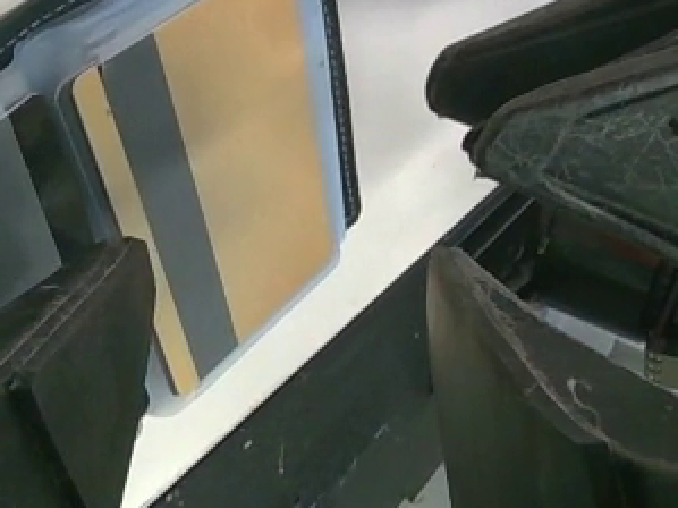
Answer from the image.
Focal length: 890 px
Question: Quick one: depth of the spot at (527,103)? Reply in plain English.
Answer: Relative to the camera, the spot at (527,103) sits at a depth of 15.6 cm.

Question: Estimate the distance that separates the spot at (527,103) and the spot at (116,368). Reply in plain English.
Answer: The estimated distance from the spot at (116,368) to the spot at (527,103) is 8.4 cm.

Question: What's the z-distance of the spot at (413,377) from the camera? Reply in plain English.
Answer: The spot at (413,377) has a depth from the camera of 36.2 cm.

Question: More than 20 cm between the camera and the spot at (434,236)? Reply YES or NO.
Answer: YES

